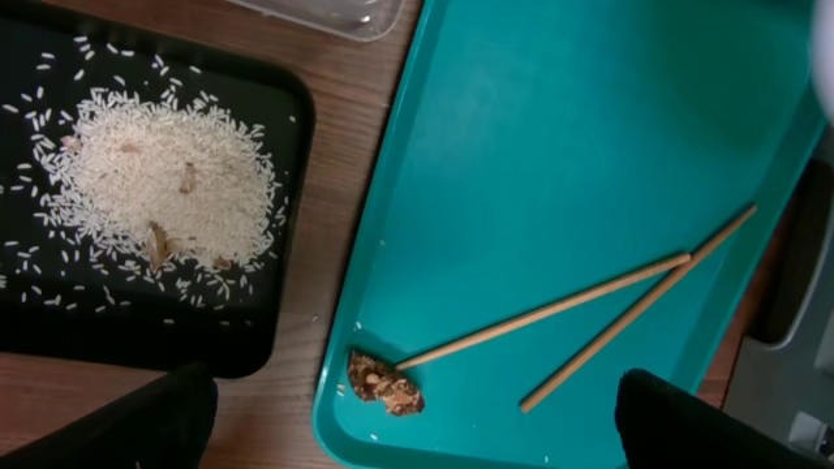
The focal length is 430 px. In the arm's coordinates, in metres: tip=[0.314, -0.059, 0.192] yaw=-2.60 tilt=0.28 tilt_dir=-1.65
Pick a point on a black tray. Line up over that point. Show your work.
Black tray: pixel (123, 336)
Going straight down, the gripper lands at: (368, 222)
Gap right in the picture ≈ -0.161 m
Gap up in the picture ≈ -0.074 m
Picture right, in the arm's axes = (cos(yaw), sin(yaw)) = (cos(-2.60), sin(-2.60)) = (-0.857, -0.516)
Picture up, in the arm's axes = (-sin(yaw), cos(yaw)) = (0.516, -0.857)
Move = gap right × picture right + gap up × picture up = -0.161 × (-0.857, -0.516) + (-0.074) × (0.516, -0.857) = (0.100, 0.146) m
Target = tip + move = (0.314, -0.059) + (0.100, 0.146) = (0.414, 0.087) m
Length of the move = √(0.100² + 0.146²) = 0.177 m
Lined up to begin with (within 0.02 m)? 0.177 ≥ 0.02, so no
